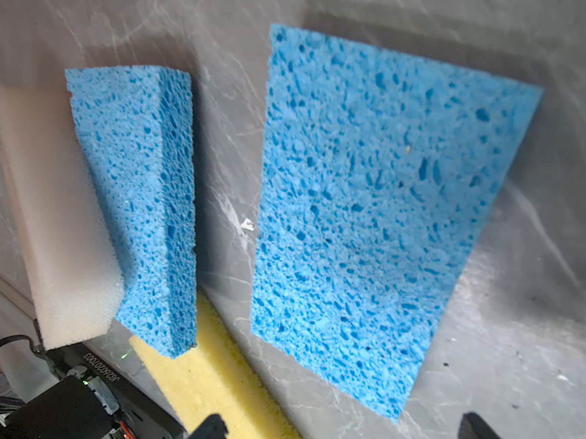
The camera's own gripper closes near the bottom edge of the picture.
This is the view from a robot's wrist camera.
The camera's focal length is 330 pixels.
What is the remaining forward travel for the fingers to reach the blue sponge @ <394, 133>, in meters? Roughly 0.036 m
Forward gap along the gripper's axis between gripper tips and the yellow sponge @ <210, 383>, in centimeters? Roughly 7.0 cm
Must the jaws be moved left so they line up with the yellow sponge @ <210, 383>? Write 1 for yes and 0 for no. 1
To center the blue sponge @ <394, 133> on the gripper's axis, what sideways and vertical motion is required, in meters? Right 0.016 m, then up 0.071 m
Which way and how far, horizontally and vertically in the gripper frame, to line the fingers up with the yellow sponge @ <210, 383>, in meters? Left 0.071 m, then down 0.060 m
